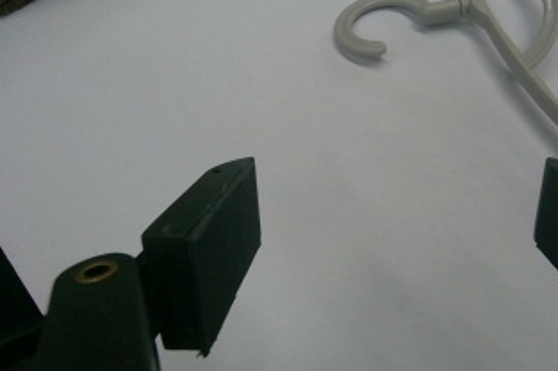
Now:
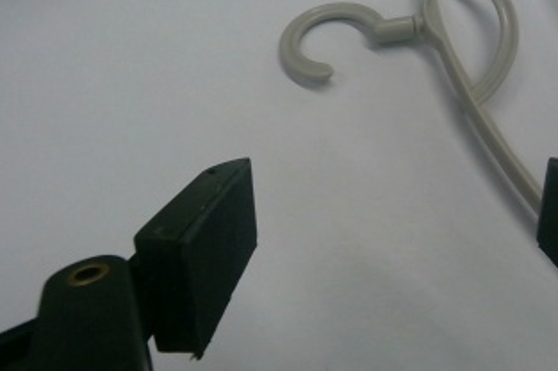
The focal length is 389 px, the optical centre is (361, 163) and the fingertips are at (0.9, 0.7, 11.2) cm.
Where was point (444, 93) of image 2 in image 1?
[493, 65]
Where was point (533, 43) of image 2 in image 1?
out of view
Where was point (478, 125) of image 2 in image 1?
[530, 89]
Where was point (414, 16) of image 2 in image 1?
out of view
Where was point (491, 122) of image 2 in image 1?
[543, 83]
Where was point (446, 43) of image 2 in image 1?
[492, 18]
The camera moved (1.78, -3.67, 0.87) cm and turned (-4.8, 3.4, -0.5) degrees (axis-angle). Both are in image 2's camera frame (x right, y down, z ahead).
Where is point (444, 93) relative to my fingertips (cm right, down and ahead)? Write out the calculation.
Match in image 1: (493, 65)
Lens distortion: small
Without the rotation = (493, 65) rotated by (4.8, -3.4, 0.5) degrees = (472, 33)
Disparity in y = 33 - 93 = -60 px
Pixels from centre = 33 - 163 = -130 px
Depth = (focal length · move down - pixels from centre · move ahead) / disparity = (389 · (-3.67) - (-130) · 0.87) / (-60) = (-1427.63 - (-113.1)) / (-60) = -1314.53 / (-60) = 21.9 cm
Right of the camera = (x - centre x) · depth / focal length = (444 - 361) · 21.9 / 389 = 4.7 cm
Down from the camera = (y - centre y) · depth / focal length = (93 - 163) · 21.9 / 389 = -3.9 cm
Offset = (right, down, depth) - fingertips = (4.7, -3.9, 21.9) - (0.9, 0.7, 11.2) = (3.8, -4.6, 10.7) cm
Would closing now pinch that exact spot? no
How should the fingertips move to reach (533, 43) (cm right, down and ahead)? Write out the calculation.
Match in image 1: out of view, so can't triangulate
Estimated depth ≈ 23.4 cm
Right of the camera ≈ 10.5 cm
Down from the camera ≈ -7.3 cm
Offset = (right, down, depth) - fingertips = (10.5, -7.3, 23.4) - (0.9, 0.7, 11.2) = (9.6, -8.0, 12.2) cm
Would closing now pinch that exact spot? no
